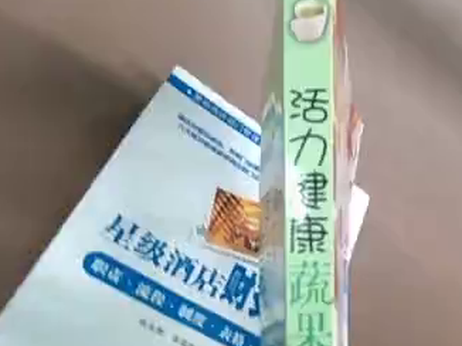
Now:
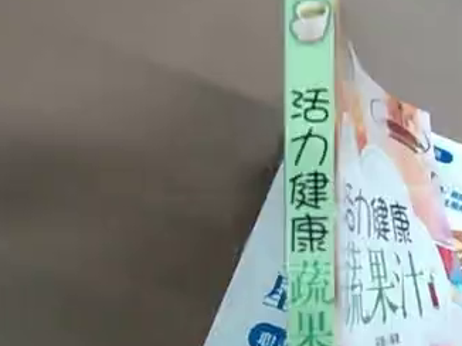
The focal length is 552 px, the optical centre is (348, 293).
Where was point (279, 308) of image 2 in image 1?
[115, 243]
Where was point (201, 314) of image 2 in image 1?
[35, 241]
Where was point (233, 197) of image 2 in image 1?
[80, 145]
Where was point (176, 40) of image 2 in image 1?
out of view
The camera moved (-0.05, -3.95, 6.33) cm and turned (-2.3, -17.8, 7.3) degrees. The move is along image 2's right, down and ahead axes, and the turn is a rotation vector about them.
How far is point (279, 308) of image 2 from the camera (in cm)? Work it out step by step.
Match in image 1: (115, 243)
Lens distortion: small
Corrected for the turn = (115, 243) rotated by (2.3, 17.8, -7.3) degrees = (293, 243)
Parallax in y = 243 − 308 = -65 px
Pixels from centre = 243 − 293 = -50 px
Depth = (focal length × move down − pixels from centre × move ahead) ÷ parallax = (552 × (-3.95) − (-50) × 6.33) ÷ (-65) = (-2180.4 − (-316.5)) ÷ (-65) = -1863.9 ÷ (-65) = 28.7 cm
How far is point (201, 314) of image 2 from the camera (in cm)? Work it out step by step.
Match in image 1: (35, 241)
Lens distortion: small
Corrected for the turn = (35, 241) rotated by (2.3, 17.8, -7.3) degrees = (227, 251)
Parallax in y = 251 − 314 = -63 px
Pixels from centre = 251 − 293 = -42 px
Depth = (focal length × move down − pixels from centre × move ahead) ÷ parallax = (552 × (-3.95) − (-42) × 6.33) ÷ (-63) = (-2180.4 − (-265.86)) ÷ (-63) = -1914.54 ÷ (-63) = 30.4 cm
